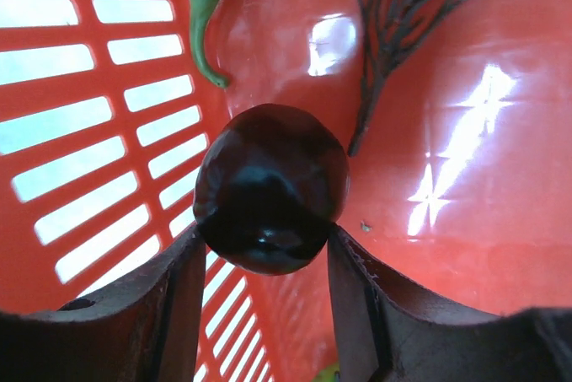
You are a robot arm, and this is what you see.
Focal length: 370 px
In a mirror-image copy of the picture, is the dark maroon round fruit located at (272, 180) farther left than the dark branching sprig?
No
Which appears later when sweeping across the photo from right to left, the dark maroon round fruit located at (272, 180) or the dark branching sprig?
The dark maroon round fruit
